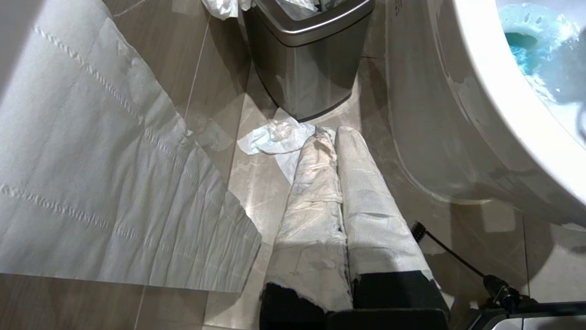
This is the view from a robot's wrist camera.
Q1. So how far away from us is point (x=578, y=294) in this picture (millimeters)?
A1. 679 millimeters

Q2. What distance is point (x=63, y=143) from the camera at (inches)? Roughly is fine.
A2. 5 inches

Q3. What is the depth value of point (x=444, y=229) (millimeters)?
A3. 721 millimeters

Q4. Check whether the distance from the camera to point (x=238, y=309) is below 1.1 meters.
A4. yes

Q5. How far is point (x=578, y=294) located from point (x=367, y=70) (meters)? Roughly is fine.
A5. 0.63 meters

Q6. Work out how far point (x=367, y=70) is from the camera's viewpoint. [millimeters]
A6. 833 millimeters

